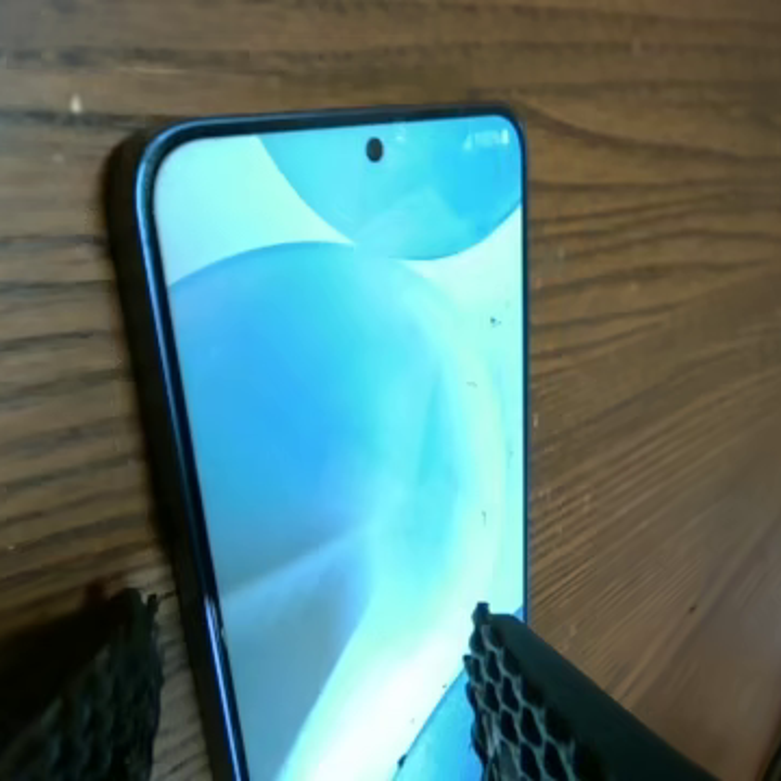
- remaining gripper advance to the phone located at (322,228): 1.1 inches.
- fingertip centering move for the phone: 0.0 inches to the right, 1.9 inches up.
